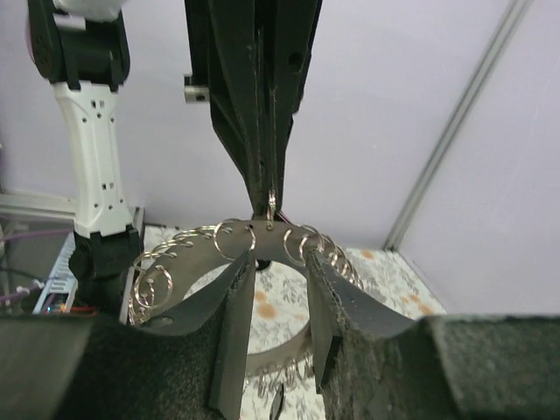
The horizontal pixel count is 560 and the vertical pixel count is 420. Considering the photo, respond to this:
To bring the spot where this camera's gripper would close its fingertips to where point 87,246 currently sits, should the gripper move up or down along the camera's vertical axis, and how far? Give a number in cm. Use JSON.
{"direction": "down", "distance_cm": 2.5}

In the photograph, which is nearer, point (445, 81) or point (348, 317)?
point (348, 317)

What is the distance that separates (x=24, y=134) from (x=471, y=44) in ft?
3.257

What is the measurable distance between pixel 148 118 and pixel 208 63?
1.916 ft

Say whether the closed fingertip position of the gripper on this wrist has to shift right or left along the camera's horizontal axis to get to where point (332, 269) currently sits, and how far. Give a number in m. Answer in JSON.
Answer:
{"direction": "right", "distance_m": 0.018}

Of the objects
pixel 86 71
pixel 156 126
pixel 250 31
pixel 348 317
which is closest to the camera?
pixel 348 317

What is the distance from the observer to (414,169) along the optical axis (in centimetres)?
94.9

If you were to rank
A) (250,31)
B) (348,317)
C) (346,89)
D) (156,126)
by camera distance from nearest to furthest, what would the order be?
(348,317)
(250,31)
(156,126)
(346,89)

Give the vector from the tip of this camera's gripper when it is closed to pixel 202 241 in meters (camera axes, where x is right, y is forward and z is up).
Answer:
(-0.041, 0.027, 0.004)

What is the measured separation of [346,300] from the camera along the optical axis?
3.54 inches

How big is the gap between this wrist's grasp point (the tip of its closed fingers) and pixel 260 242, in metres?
0.037

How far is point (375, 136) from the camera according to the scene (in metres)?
0.866

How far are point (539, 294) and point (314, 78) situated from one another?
2.082 feet

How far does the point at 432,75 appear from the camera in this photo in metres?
0.816

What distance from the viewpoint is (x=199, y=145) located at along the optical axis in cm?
76.9

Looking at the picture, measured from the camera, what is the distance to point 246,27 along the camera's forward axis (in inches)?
6.33

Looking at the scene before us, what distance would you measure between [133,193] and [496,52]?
91.6cm

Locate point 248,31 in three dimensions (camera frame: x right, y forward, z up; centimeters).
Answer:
(-1.6, 16.2, 8.7)

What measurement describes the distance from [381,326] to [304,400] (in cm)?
50.7

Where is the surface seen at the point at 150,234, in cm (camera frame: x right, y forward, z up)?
(-28.9, 74.8, -4.4)

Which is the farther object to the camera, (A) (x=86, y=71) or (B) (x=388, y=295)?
(B) (x=388, y=295)

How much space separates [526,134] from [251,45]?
780 millimetres

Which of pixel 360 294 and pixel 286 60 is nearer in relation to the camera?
pixel 360 294

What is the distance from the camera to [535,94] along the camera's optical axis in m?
0.717

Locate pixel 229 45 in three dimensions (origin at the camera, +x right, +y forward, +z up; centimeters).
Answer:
(-2.6, 16.4, 8.1)

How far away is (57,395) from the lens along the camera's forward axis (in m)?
0.030

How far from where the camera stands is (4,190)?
712mm
